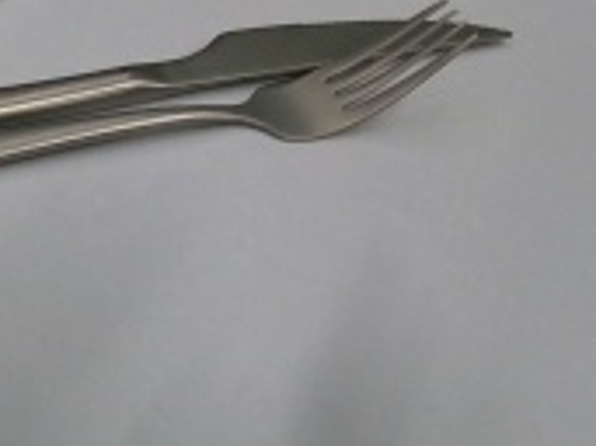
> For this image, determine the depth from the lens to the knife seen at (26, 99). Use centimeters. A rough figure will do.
Close to 19 cm.
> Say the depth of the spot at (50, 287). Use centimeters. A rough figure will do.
The camera is 16 cm from the spot at (50, 287).
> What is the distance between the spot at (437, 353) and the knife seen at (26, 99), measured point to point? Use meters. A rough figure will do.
It's about 0.12 m.
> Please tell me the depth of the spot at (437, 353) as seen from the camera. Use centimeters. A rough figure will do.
17 cm or so.
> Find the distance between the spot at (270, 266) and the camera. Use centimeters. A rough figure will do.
Somewhere near 18 cm.
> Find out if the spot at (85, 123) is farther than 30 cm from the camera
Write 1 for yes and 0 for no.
0
